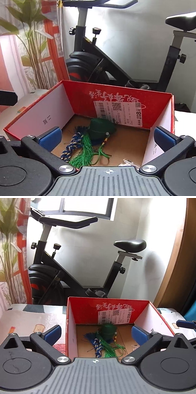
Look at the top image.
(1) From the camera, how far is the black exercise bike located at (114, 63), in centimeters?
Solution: 85.2 cm
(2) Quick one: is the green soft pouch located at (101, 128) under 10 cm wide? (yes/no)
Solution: Yes
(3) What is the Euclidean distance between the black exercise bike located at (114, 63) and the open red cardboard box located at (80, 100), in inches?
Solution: 20.1 in
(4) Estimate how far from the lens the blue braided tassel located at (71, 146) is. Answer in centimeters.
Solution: 31.6 cm
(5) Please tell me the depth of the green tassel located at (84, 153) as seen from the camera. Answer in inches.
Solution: 12.0 in
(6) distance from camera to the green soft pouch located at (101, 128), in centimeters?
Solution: 33.5 cm
